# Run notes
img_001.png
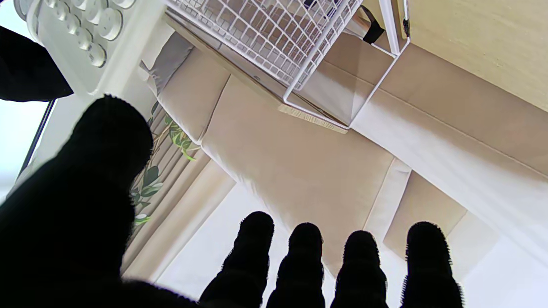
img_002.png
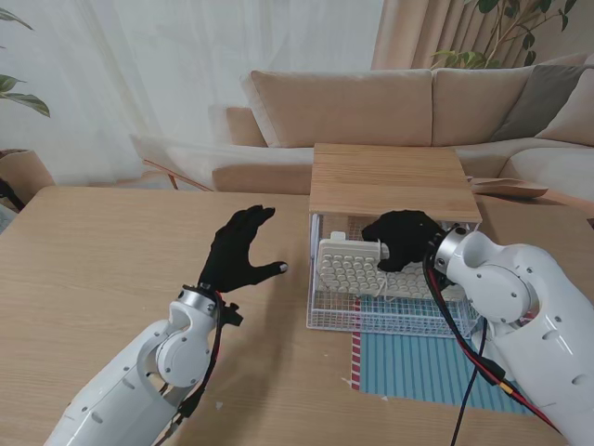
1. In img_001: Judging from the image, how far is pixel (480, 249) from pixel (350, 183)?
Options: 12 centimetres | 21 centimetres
21 centimetres
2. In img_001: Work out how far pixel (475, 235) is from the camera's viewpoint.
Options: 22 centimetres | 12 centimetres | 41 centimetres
41 centimetres
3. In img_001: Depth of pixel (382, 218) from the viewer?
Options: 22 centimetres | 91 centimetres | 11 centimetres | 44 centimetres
44 centimetres
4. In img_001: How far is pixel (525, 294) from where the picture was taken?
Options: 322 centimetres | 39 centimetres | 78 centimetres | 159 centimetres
39 centimetres
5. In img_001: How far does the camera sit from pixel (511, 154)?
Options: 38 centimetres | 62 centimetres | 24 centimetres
38 centimetres
